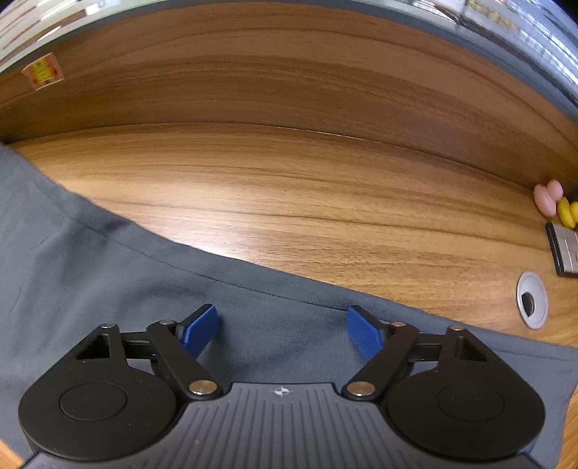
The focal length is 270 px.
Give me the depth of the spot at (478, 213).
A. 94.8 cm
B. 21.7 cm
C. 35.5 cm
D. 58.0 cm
B

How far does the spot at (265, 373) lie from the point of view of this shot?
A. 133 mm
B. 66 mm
A

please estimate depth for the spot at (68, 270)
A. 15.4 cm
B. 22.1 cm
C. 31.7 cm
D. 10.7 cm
A

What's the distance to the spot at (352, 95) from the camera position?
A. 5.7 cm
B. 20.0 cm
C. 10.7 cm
B

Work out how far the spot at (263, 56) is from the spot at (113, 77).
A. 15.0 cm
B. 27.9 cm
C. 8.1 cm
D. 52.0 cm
A

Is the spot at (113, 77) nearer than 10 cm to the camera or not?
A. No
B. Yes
A

